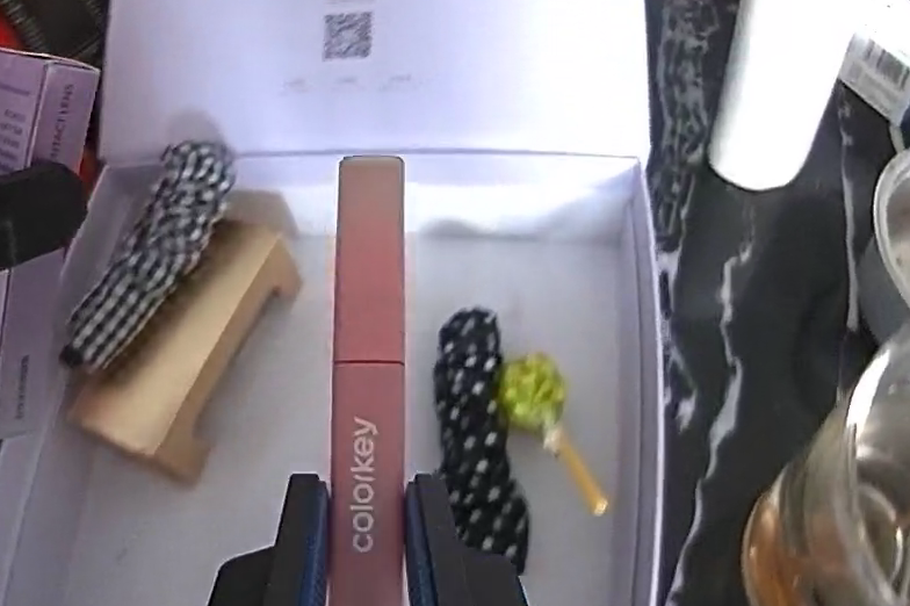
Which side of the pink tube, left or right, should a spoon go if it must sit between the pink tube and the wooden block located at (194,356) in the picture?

Left

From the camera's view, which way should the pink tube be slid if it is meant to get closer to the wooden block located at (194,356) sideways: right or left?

Left

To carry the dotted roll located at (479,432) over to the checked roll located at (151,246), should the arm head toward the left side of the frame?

Yes

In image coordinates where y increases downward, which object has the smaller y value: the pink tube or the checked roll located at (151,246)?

The checked roll

